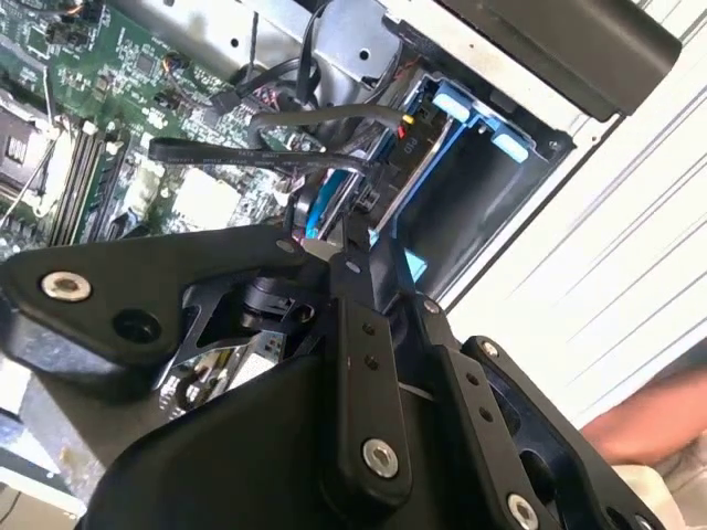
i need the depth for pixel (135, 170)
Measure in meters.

Approximately 0.358 m.

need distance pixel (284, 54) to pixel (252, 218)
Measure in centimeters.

About 13.0 cm apart.

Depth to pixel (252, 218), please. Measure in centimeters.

36.9 cm.

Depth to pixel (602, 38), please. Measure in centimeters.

That's 15.6 cm.

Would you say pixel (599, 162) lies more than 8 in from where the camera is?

Yes.

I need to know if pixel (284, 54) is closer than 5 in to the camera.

No.

